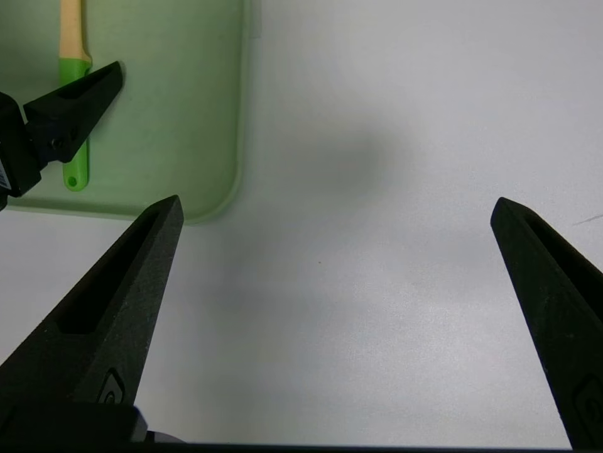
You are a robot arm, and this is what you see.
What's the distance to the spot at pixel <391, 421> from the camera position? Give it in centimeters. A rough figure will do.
25 centimeters from the camera.

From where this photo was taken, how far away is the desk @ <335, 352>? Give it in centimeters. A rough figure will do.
Somewhere near 25 centimeters.

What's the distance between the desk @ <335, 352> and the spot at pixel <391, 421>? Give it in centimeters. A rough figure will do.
Roughly 5 centimeters.

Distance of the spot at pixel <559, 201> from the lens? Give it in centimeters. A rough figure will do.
Depth: 23 centimeters.

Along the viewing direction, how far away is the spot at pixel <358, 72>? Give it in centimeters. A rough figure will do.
Estimated at 23 centimeters.

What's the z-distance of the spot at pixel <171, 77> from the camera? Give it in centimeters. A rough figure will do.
Looks like 24 centimeters.

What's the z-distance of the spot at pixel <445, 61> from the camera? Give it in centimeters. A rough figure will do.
The spot at pixel <445, 61> sits about 23 centimeters away.

